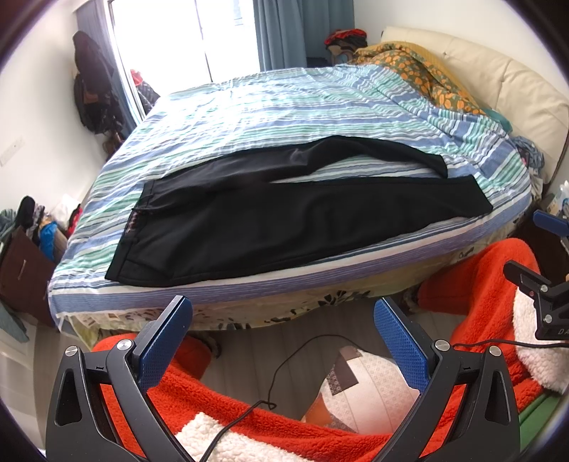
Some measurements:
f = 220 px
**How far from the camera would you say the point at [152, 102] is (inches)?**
95.5

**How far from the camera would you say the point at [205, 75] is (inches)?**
86.3

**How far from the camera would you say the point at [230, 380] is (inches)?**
24.3

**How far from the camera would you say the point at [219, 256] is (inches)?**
13.7

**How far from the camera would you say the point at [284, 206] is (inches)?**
16.5

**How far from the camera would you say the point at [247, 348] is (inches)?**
27.1

